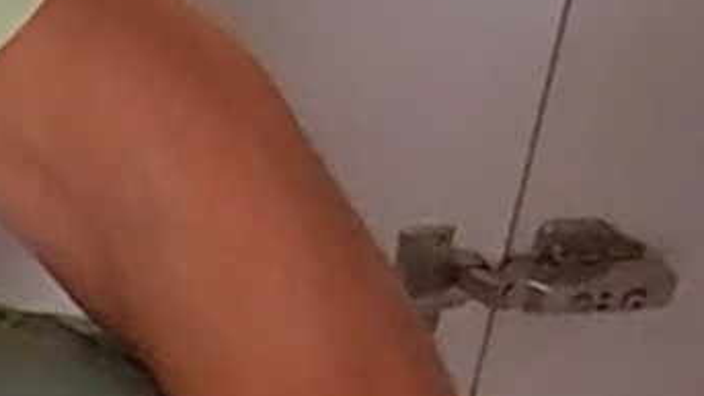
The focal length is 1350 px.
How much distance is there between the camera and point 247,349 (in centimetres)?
28.2

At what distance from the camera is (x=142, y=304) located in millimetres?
283

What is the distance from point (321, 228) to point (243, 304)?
24mm

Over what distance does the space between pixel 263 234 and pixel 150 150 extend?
0.030 metres

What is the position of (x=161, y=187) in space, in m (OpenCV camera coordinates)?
(-0.039, -0.002, 0.274)

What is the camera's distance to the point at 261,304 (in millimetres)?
282

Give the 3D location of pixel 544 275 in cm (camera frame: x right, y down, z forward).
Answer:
(8.2, 3.3, 57.9)

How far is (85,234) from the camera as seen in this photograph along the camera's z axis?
0.281 metres

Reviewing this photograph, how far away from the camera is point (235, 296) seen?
0.280 m

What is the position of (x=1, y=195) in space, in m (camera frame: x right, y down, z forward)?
(-0.074, 0.000, 0.284)

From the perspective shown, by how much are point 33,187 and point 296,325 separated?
62 millimetres

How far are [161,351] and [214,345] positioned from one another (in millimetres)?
13

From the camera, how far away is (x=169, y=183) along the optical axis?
27.4cm

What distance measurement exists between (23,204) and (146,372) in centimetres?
4.9

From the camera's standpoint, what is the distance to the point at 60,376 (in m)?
0.287

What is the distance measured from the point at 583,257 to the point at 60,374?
33.2cm

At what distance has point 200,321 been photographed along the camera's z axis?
28.0cm

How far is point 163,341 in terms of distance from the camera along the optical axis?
28.5 centimetres
